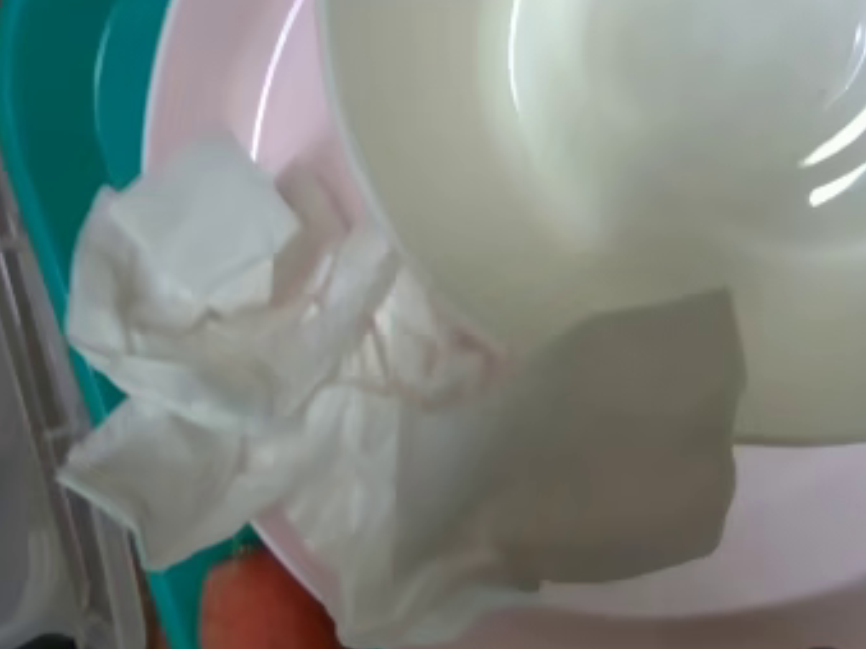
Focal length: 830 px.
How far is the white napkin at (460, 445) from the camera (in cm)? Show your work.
Real size: about 9.5 cm
Endpoints: (66, 324), (718, 525)
Size in the image = sqrt((718 - 66)^2 + (525 - 324)^2) = 682 px
Distance = focal length * real size / size in the image = 830 * 9.5 / 682 = 11.6 cm
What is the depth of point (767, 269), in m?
0.143
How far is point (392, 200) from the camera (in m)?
0.119
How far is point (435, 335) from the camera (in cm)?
13.6
